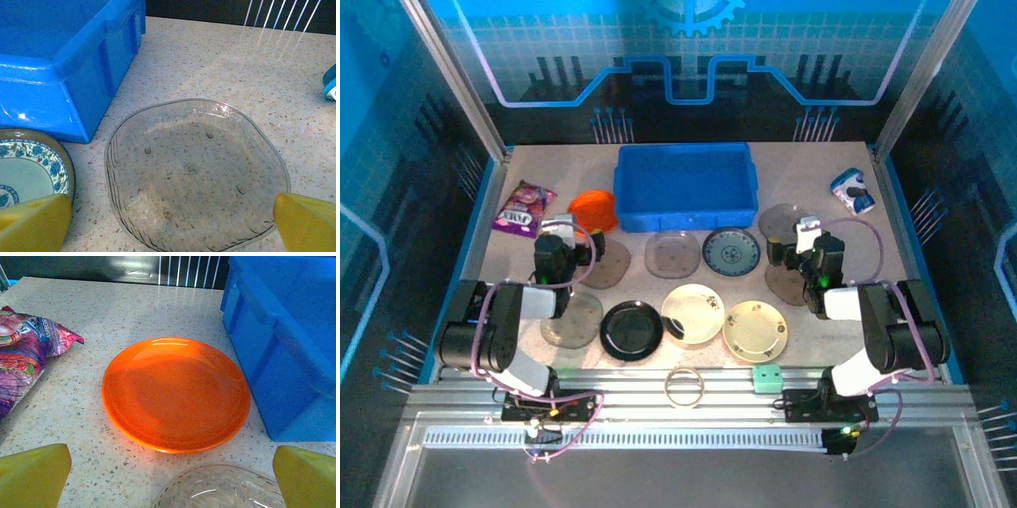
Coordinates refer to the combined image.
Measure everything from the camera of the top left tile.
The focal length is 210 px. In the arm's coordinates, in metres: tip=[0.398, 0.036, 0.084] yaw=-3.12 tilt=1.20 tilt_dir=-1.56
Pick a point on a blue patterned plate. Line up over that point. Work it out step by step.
Blue patterned plate: pixel (29, 168)
Where the gripper would land: (167, 245)
Gap right in the image ≈ -0.124 m
Gap up in the image ≈ 0.059 m
Image right, in the arm's axes = (cos(yaw), sin(yaw)) = (cos(-3.12), sin(-3.12)) = (-1.000, -0.022)
Image up, in the arm's axes = (-sin(yaw), cos(yaw)) = (0.022, -1.000)
Move = gap right * image right + gap up * image up = -0.124 * (-1.000, -0.022) + 0.059 * (0.022, -1.000) = (0.125, -0.056) m
Target = tip + move = (0.398, 0.036) + (0.125, -0.056) = (0.523, -0.020) m
Length of the move = sqrt(0.125^2 + (-0.056)^2) = 0.137 m
Lined up to begin with (within 0.02 m)? 0.137 >= 0.02, so no
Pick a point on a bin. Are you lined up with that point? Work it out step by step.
Bin: pixel (57, 89)
Where the gripper would land: (167, 245)
Gap right in the image ≈ -0.078 m
Gap up in the image ≈ 0.078 m
Image right, in the arm's axes = (cos(yaw), sin(yaw)) = (cos(-3.12), sin(-3.12)) = (-1.000, -0.022)
Image up, in the arm's axes = (-sin(yaw), cos(yaw)) = (0.022, -1.000)
Move = gap right * image right + gap up * image up = -0.078 * (-1.000, -0.022) + 0.078 * (0.022, -1.000) = (0.080, -0.076) m
Target = tip + move = (0.398, 0.036) + (0.080, -0.076) = (0.478, -0.040) m
Length of the move = sqrt(0.080^2 + (-0.076)^2) = 0.110 m
Lined up (within 0.02 m)? 0.110 >= 0.02, so no
